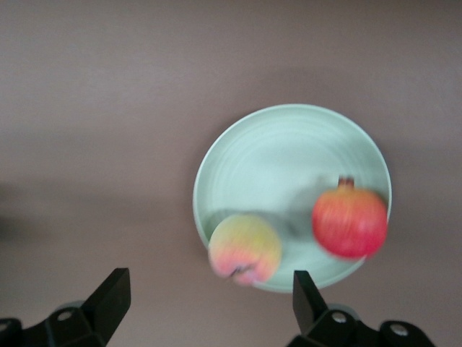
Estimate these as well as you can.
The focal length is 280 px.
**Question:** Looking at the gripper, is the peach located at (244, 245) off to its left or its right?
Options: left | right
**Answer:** right

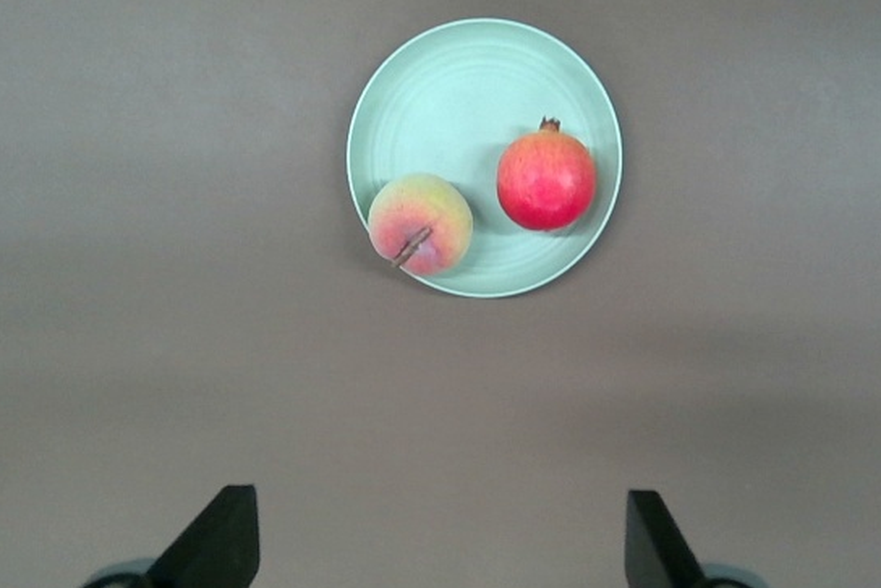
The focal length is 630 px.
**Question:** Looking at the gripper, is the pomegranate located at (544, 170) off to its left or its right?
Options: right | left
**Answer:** right

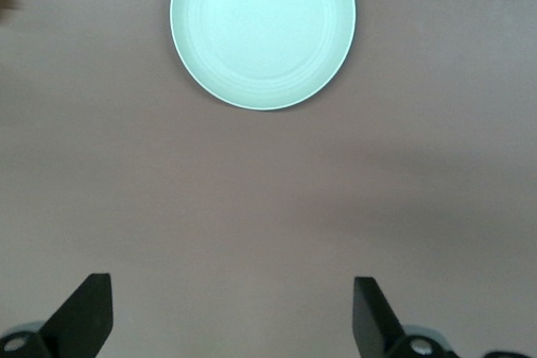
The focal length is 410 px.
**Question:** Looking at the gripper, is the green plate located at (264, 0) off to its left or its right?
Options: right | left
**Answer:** right

